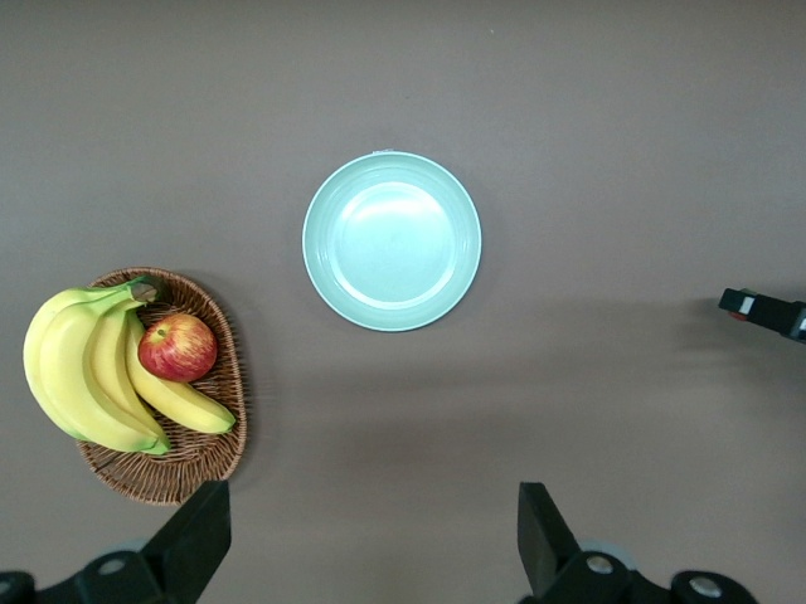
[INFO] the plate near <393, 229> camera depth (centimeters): 55.8
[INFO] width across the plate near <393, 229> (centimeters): 19.6
